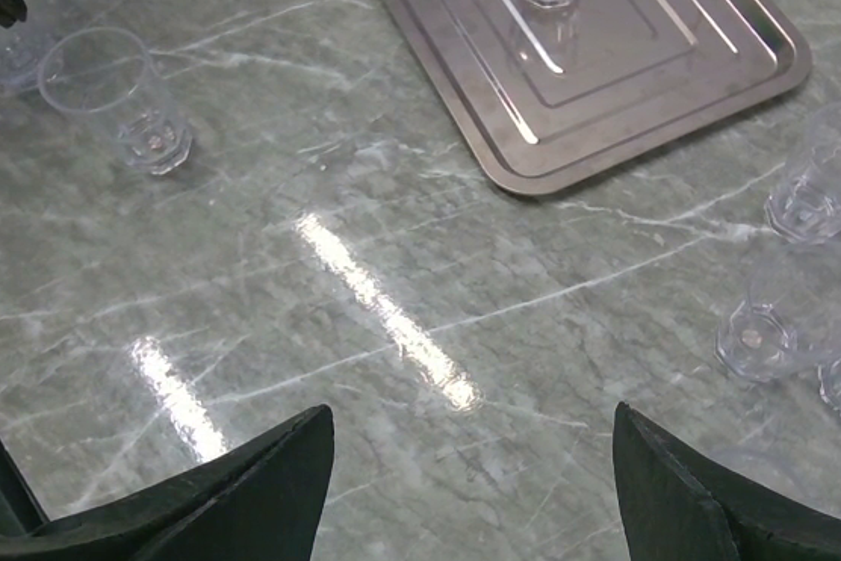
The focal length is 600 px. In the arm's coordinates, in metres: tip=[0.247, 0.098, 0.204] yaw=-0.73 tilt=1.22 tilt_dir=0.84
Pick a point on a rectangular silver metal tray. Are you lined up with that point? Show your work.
Rectangular silver metal tray: pixel (558, 94)
Going straight down, the gripper lands at: (484, 500)
Gap right in the picture ≈ 0.051 m
Gap up in the picture ≈ 0.282 m
Picture right, in the arm's axes = (cos(yaw), sin(yaw)) = (cos(-0.73), sin(-0.73)) = (0.745, -0.667)
Picture up, in the arm's axes = (-sin(yaw), cos(yaw)) = (0.667, 0.745)
Move = gap right × picture right + gap up × picture up = 0.051 × (0.745, -0.667) + 0.282 × (0.667, 0.745) = (0.226, 0.176) m
Goal = tip + move = (0.247, 0.098) + (0.226, 0.176) = (0.473, 0.274) m
Length of the move = √(0.226² + 0.176²) = 0.286 m
Lined up (within 0.02 m)? 0.286 ≥ 0.02, so no
